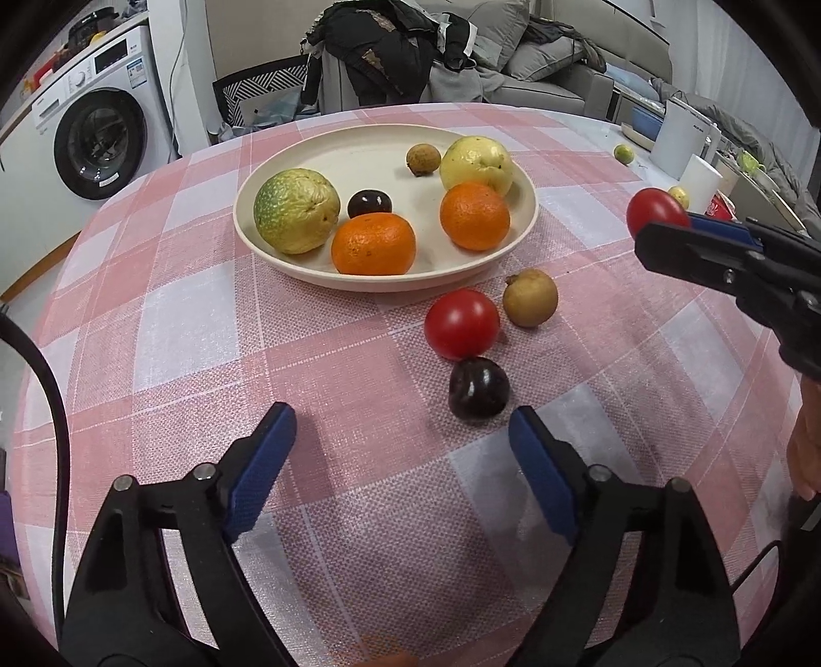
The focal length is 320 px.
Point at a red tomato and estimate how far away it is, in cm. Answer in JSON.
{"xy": [463, 325], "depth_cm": 11.7}
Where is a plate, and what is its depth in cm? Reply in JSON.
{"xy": [366, 156], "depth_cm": 23.6}
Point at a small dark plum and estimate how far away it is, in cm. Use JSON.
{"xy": [480, 385], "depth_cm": 10.8}
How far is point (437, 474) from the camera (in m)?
0.108
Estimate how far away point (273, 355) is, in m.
0.136
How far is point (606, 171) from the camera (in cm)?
27.2
